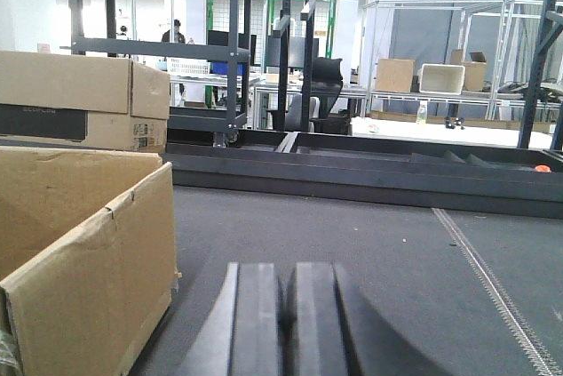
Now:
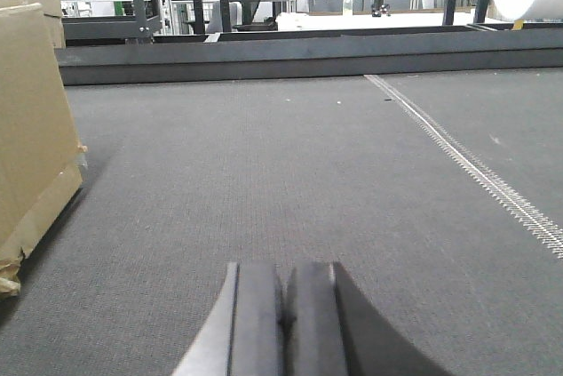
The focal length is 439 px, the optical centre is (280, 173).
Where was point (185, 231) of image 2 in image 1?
hidden
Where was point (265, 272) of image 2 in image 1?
moved
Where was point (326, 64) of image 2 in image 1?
[395, 194]
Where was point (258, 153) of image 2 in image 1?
hidden
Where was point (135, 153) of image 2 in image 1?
[216, 273]
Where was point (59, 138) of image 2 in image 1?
[163, 269]
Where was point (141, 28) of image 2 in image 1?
[229, 125]
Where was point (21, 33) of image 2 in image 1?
[155, 191]
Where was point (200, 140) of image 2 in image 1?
hidden
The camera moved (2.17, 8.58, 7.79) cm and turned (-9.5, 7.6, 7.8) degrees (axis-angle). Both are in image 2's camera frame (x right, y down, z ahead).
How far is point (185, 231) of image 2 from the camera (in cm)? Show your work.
Same point in image 1: hidden, so can't triangulate
Depth by eye ≈ 41.1 cm
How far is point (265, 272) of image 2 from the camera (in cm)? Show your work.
Same point in image 1: it moved, so can't triangulate
Depth by eye ≈ 10.1 cm
